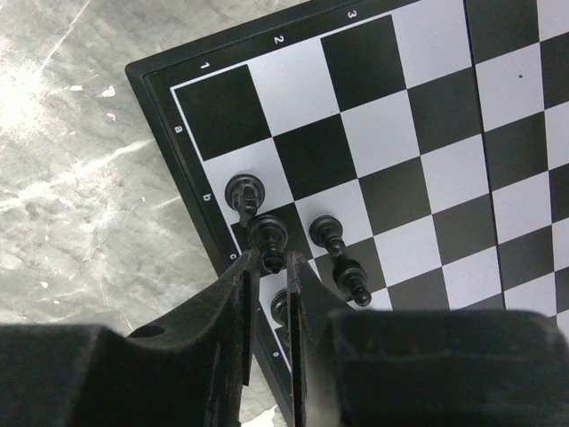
The black pawn @ (x=245, y=189) is approximately 1.7 centimeters in width.
The Euclidean distance from the board @ (x=412, y=115) to the black pawn @ (x=245, y=189) measures 8.3 centimeters.
